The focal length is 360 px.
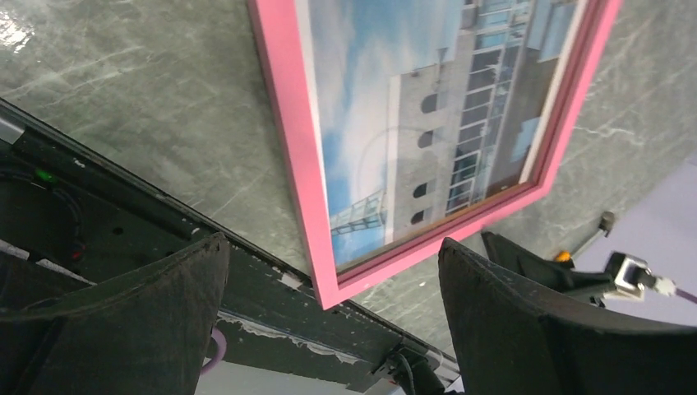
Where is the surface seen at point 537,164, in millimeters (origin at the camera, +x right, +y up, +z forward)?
(247, 45, 457)

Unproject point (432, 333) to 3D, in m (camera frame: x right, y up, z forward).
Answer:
(0.149, -0.233, 0.615)

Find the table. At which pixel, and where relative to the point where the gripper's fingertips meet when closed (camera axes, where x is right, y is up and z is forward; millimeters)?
(123,99), offset (-120, 74, 49)

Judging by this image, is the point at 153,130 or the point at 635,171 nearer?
the point at 153,130

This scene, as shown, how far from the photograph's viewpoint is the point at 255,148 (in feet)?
0.84

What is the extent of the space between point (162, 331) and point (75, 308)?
0.03 metres

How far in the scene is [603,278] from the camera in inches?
14.33

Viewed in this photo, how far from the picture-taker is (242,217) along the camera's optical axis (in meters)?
0.28

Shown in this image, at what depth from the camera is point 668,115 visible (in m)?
0.59

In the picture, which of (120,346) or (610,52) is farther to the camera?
(610,52)

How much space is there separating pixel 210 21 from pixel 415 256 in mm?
295

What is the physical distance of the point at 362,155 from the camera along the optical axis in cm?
30.1

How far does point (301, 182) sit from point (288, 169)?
0.043 feet

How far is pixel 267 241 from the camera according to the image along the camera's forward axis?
12.25 inches

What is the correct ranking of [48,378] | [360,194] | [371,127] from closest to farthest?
[48,378], [371,127], [360,194]

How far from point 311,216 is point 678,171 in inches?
37.92

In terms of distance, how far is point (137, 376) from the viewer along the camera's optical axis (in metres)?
0.08

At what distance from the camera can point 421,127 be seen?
1.038 ft
